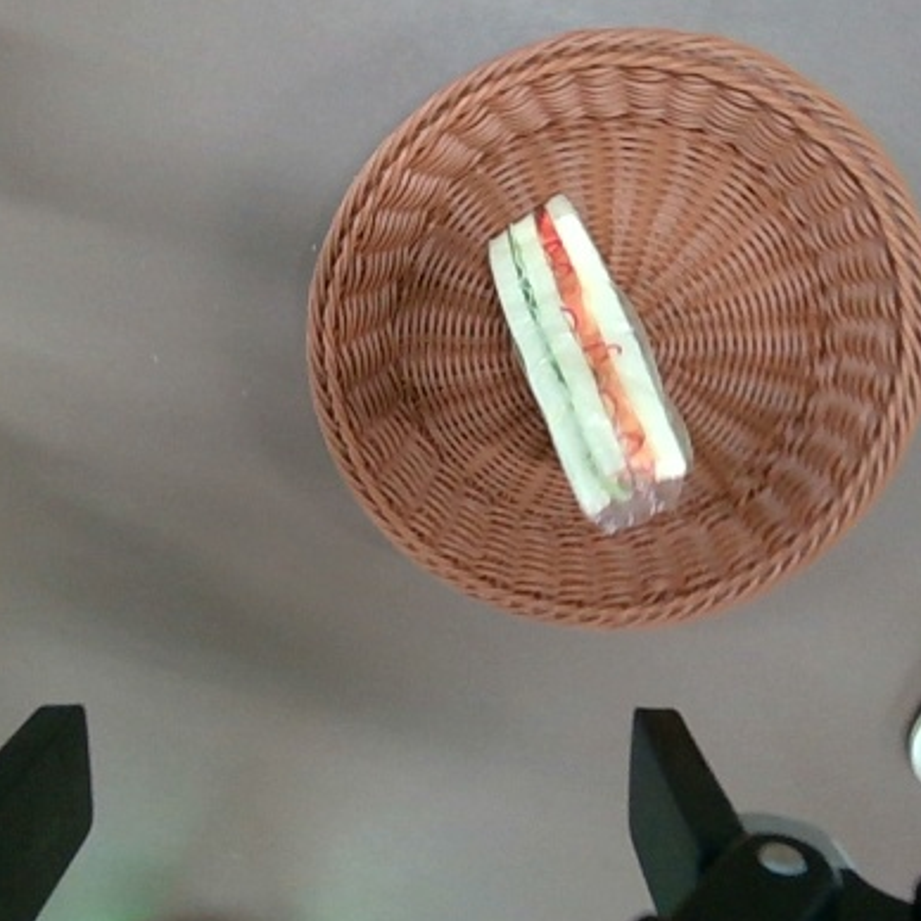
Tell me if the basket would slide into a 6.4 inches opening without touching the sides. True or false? False.
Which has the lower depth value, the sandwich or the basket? sandwich
